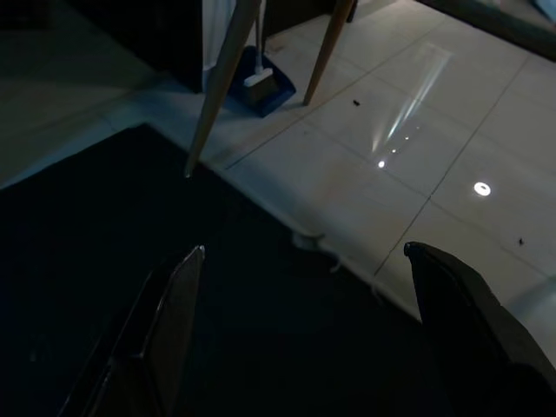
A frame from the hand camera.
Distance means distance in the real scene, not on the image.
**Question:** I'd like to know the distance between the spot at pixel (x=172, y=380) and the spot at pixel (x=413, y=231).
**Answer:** 110.9 cm

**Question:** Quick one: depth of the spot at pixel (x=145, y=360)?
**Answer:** 6.8 cm

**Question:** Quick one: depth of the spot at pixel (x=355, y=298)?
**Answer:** 91.8 cm

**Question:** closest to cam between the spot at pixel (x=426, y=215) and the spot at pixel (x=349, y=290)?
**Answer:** the spot at pixel (x=349, y=290)

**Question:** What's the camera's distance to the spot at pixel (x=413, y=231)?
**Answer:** 109.4 cm

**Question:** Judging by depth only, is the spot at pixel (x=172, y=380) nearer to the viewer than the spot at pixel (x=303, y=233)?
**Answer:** yes

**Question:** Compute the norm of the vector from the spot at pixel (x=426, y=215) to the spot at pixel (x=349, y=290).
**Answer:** 41.6 cm

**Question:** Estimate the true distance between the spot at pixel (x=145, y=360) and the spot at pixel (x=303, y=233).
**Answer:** 95.7 cm

